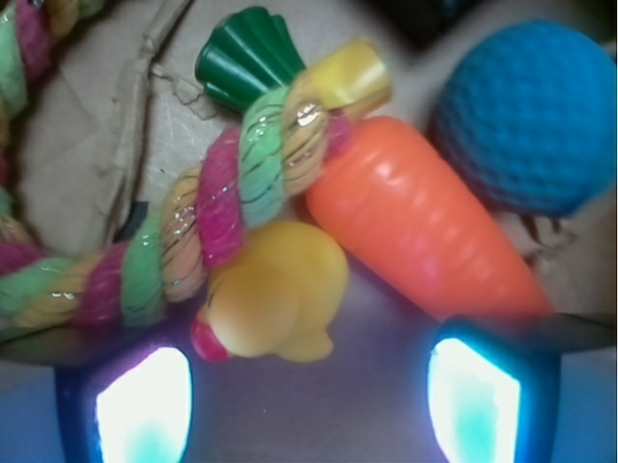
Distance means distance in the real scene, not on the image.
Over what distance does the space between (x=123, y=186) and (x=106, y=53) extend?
0.035 m

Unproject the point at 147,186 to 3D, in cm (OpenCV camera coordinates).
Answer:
(-3.8, -1.3, 8.2)

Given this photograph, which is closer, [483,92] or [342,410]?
[483,92]

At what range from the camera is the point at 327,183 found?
0.067m

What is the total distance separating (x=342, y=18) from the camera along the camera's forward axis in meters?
0.080

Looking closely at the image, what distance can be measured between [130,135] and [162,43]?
0.084ft

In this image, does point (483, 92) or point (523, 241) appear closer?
point (483, 92)

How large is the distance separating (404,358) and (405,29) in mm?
88

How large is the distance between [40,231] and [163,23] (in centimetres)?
6.4

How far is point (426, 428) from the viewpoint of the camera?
0.091m

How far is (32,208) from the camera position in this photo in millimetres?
81

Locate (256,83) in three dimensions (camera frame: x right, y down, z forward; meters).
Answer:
(-0.008, -0.033, 0.069)

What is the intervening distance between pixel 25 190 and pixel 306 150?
0.253 ft

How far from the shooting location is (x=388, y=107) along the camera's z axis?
8.2 centimetres

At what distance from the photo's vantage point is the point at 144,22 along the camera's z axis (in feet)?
0.255

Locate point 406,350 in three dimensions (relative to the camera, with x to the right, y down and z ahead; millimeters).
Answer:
(32, 32, 89)

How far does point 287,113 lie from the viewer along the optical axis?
0.199 ft

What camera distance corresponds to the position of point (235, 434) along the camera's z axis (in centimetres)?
8.9

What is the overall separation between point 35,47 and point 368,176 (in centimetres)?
8.4

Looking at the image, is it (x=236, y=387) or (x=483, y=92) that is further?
(x=236, y=387)

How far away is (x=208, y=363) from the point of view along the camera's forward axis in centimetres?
8.7
